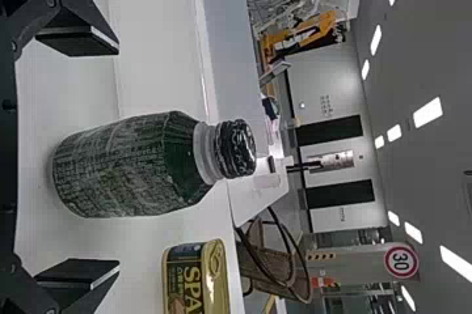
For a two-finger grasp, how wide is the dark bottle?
roughly 6.7 cm
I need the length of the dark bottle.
roughly 13.5 cm
